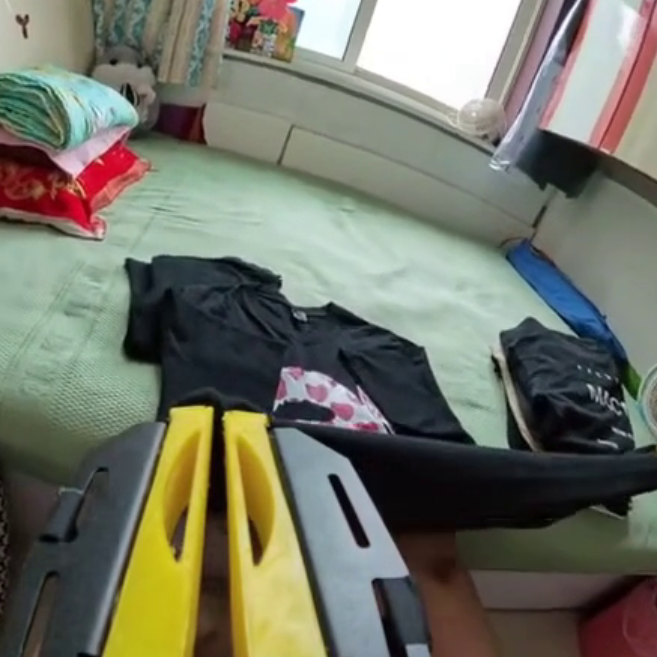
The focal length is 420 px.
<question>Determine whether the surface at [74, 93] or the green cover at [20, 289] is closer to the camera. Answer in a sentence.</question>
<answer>Depth-wise, of the surface at [74, 93] and the green cover at [20, 289], the nearer is the green cover at [20, 289].</answer>
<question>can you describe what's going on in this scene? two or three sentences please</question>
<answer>a gripper with yellow and dark grey jaws is working over a bed with a green cover, where a black top with a pink and white print is spread out. there's a pile of folded bedding on the left and more dark folded clothing on the right. a bright window sits behind the bed, with patterned curtains and a stuffed toy near the corner.</answer>
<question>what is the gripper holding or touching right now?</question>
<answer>the black garment's fabric</answer>
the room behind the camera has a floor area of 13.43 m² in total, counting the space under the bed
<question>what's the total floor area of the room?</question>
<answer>13.43 m²</answer>
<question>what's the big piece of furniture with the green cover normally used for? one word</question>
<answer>sleeping</answer>
